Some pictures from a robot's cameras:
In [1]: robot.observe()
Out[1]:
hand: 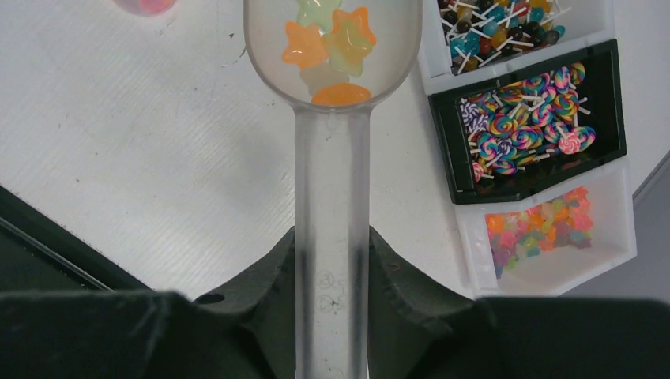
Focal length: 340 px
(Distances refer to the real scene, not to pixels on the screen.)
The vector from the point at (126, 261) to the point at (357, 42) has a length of 316 mm.
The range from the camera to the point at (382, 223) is 381 mm.
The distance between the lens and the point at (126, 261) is 320 mm.
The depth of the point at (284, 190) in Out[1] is 348 mm.
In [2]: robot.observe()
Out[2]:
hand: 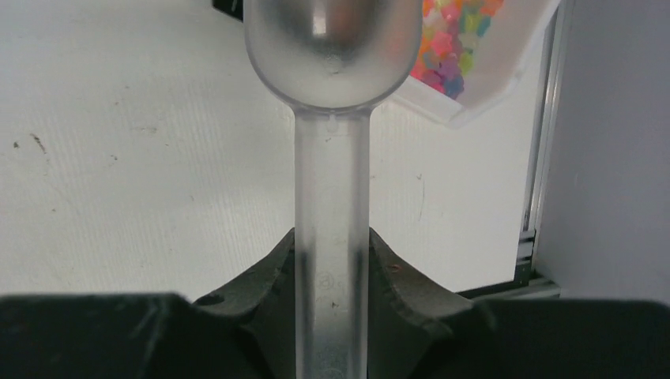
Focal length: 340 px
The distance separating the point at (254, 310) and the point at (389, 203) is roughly 323 mm.
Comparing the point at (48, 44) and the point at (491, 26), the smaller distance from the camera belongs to the point at (48, 44).
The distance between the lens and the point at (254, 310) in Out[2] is 60 mm.
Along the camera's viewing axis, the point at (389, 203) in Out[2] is 375 mm out.
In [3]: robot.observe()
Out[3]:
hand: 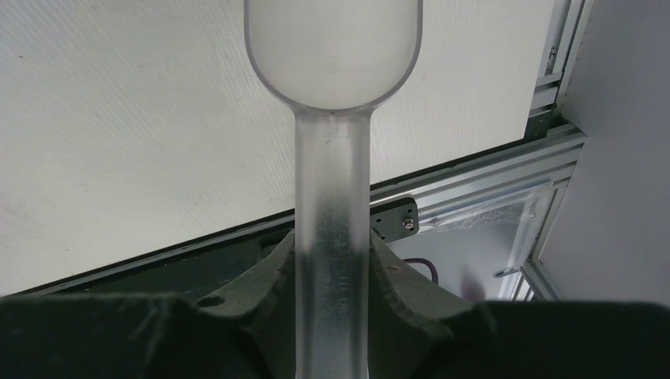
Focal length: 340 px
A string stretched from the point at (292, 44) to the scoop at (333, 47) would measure 12 mm.
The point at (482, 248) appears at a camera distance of 531 mm.
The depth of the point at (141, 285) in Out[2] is 339 mm.
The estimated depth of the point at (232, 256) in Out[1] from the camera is 344 mm.
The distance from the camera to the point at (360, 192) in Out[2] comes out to 115 mm.
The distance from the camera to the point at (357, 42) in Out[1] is 107 mm.
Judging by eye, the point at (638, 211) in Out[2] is 361 mm from the camera.
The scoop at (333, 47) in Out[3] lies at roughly 99 mm from the camera.
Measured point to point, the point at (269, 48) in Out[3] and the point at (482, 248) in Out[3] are 515 mm apart.
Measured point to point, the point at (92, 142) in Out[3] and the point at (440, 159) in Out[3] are 329 mm apart.
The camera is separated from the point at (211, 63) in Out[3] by 255 mm.
